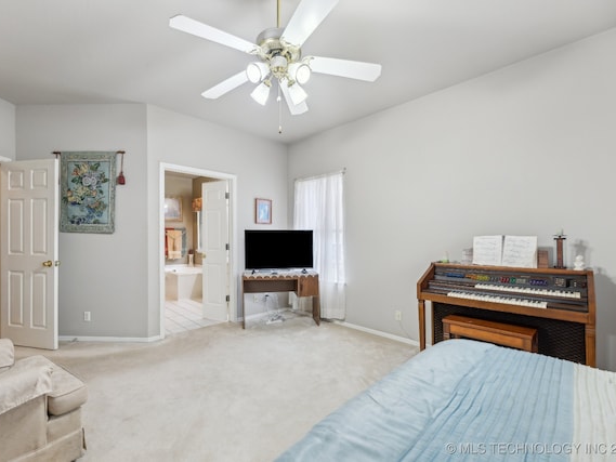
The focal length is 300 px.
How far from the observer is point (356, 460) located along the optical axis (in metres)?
0.78

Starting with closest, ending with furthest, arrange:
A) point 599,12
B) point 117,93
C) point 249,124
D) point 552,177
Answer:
point 599,12, point 552,177, point 117,93, point 249,124

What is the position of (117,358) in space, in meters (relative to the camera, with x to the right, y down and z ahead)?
(-1.89, 1.26, 2.89)

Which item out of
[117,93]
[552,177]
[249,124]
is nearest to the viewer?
[552,177]

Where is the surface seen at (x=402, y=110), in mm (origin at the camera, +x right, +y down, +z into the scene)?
(1059, -1361, 3444)

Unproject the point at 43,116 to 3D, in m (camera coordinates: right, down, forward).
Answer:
(-3.03, -1.31, 3.30)

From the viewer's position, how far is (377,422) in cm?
93

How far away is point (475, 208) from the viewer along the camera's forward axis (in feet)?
9.63

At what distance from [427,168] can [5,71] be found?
13.6 ft

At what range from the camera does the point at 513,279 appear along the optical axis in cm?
246

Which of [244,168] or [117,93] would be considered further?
[244,168]

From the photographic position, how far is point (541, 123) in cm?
257

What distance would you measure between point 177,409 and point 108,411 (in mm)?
467

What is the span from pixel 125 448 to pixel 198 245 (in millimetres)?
5012

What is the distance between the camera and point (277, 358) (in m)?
2.96

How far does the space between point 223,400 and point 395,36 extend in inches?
118

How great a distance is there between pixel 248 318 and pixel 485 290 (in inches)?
119

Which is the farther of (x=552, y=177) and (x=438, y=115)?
(x=438, y=115)

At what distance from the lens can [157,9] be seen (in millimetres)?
1925

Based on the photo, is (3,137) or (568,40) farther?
(3,137)

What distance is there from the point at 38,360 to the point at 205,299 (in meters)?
2.79

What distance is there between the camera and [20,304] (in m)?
3.12

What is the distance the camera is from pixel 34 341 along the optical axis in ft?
10.1
